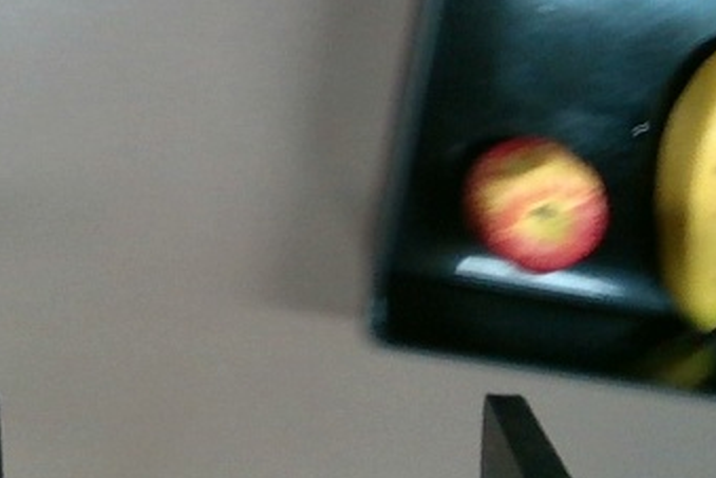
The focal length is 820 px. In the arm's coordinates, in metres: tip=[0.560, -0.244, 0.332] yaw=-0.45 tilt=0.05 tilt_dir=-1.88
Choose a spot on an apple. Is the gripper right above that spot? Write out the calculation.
Apple: at (535, 204)
Where the gripper would land: (271, 156)
Error right in the picture ≈ 0.141 m
Error up in the picture ≈ -0.018 m
Picture right, in the arm's axes = (cos(yaw), sin(yaw)) = (cos(-0.45), sin(-0.45)) = (0.900, -0.435)
Picture up, in the arm's axes = (-sin(yaw), cos(yaw)) = (0.435, 0.900)
Move = error right × picture right + error up × picture up = 0.141 × (0.900, -0.435) + (-0.018) × (0.435, 0.900) = (0.119, -0.078) m
New position = tip + move = (0.560, -0.244) + (0.119, -0.078) = (0.679, -0.322) m
Length of the move = √(0.119² + (-0.078)²) = 0.142 m
Lined up (within 0.02 m)? 0.142 ≥ 0.02, so no
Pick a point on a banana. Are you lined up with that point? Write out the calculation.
Banana: at (714, 119)
Where the gripper would land: (271, 156)
Error right in the picture ≈ 0.248 m
Error up in the picture ≈ 0.022 m
Picture right, in the arm's axes = (cos(yaw), sin(yaw)) = (cos(-0.45), sin(-0.45)) = (0.900, -0.435)
Picture up, in the arm's axes = (-sin(yaw), cos(yaw)) = (0.435, 0.900)
Move = error right × picture right + error up × picture up = 0.248 × (0.900, -0.435) + 0.022 × (0.435, 0.900) = (0.233, -0.088) m
New position = tip + move = (0.560, -0.244) + (0.233, -0.088) = (0.793, -0.332) m
Length of the move = √(0.233² + (-0.088)²) = 0.249 m
Lined up (within 0.02 m)? 0.249 ≥ 0.02, so no
